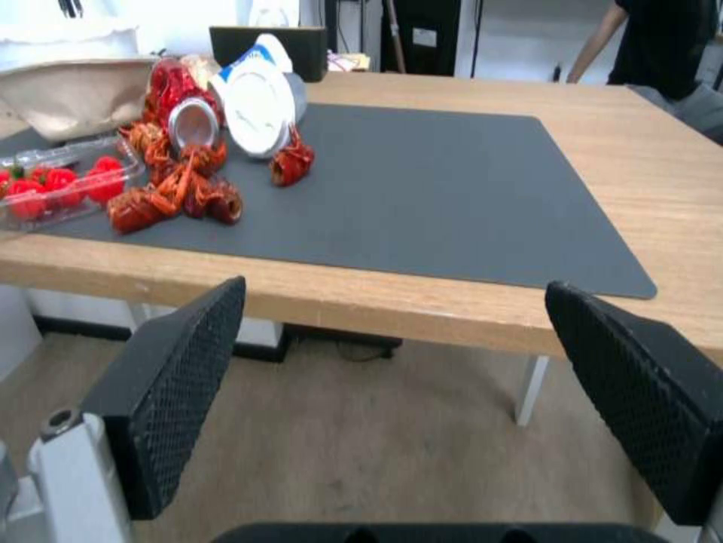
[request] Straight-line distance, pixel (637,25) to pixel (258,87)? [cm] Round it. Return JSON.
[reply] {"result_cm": 172}
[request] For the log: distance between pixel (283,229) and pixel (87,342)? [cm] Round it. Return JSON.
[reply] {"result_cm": 135}
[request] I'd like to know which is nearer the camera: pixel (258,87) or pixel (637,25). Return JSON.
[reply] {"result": "pixel (258,87)"}
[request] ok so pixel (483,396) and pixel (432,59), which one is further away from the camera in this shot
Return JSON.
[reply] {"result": "pixel (432,59)"}
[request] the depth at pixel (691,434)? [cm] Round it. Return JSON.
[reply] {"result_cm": 7}
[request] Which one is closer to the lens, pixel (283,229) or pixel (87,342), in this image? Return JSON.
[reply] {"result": "pixel (283,229)"}
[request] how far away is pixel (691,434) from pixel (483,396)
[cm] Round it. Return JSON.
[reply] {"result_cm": 118}
